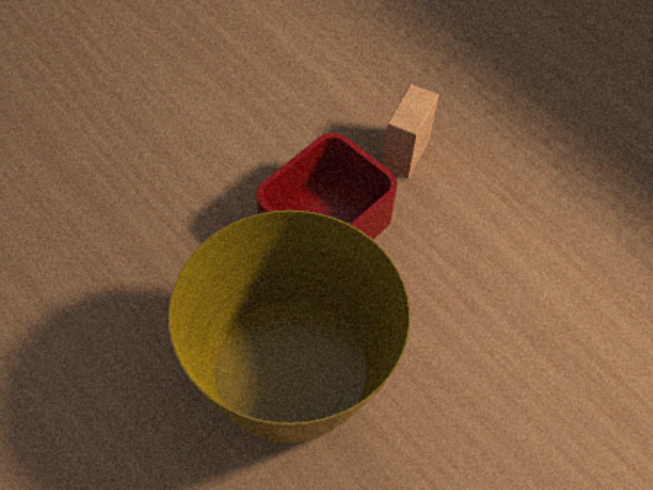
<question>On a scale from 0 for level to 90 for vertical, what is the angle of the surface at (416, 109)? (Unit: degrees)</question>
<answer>Around 0 deg.</answer>
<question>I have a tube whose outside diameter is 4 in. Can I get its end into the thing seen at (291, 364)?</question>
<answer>Yes.</answer>
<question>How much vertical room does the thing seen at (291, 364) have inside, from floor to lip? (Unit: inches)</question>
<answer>Around 4 in.</answer>
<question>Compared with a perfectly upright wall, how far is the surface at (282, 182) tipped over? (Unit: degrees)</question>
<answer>Around 1 deg.</answer>
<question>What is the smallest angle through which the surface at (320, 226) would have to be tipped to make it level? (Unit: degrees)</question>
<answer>Around 80 deg.</answer>
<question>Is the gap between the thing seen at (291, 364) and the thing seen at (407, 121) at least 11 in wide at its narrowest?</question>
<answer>No.</answer>
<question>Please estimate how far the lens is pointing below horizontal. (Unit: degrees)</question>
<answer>Around 58 deg.</answer>
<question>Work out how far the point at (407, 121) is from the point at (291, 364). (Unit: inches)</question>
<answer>Around 10 in.</answer>
